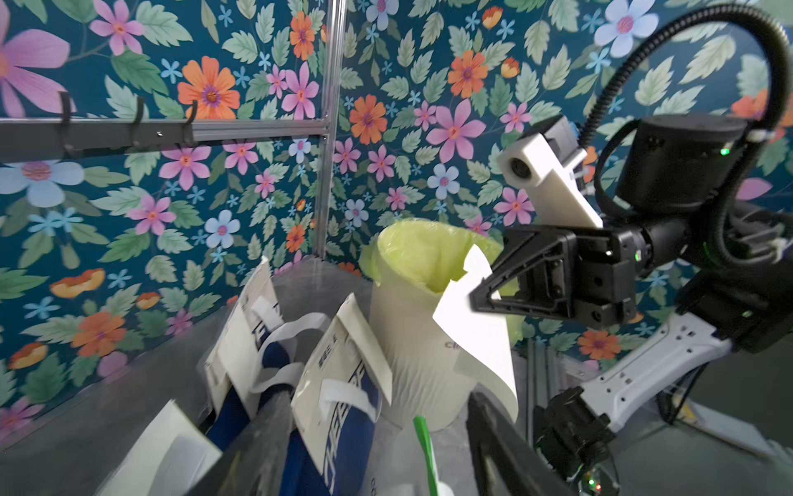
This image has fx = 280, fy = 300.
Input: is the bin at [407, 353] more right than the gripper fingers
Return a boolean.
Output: True
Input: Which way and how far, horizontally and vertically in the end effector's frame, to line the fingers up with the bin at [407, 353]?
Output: Right 0.039 m, down 0.250 m
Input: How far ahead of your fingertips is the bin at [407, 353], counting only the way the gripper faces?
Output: 0.264 m
